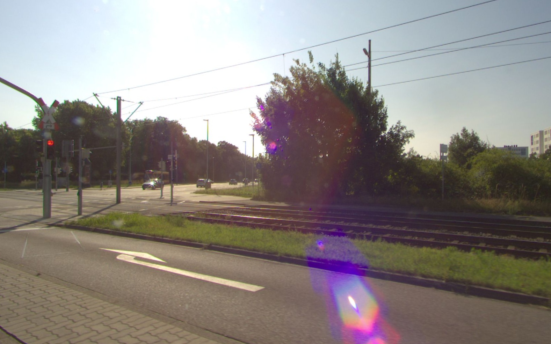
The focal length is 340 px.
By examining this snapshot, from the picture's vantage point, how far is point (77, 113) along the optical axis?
78.1m

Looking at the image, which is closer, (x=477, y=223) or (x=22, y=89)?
(x=477, y=223)

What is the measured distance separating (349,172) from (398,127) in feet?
14.8

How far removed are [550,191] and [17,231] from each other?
23147mm

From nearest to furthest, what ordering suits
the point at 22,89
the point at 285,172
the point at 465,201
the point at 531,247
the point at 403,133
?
the point at 531,247 < the point at 22,89 < the point at 465,201 < the point at 403,133 < the point at 285,172

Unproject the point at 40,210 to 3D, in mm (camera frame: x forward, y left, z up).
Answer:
(17576, 11611, -1839)

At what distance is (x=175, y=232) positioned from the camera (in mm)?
9621

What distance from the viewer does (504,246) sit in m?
8.97

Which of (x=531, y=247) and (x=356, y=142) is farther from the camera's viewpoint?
(x=356, y=142)

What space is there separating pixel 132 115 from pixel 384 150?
18311 millimetres

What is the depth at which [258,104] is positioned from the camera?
2908cm

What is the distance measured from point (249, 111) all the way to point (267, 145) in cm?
321

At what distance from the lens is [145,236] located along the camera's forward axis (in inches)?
366

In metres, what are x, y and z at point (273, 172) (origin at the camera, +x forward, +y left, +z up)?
(28.95, 0.14, -0.06)

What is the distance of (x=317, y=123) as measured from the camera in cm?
2683

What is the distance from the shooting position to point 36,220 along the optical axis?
13538mm

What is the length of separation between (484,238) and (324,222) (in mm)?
6064

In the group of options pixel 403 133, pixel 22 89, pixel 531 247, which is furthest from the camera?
pixel 403 133

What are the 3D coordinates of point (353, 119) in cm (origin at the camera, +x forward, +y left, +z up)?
(2261, -523, 334)

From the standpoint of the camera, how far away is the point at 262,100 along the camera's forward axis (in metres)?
30.0

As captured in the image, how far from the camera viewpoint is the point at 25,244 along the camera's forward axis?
807cm

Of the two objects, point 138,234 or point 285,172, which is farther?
point 285,172

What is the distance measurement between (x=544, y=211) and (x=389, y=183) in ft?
28.9
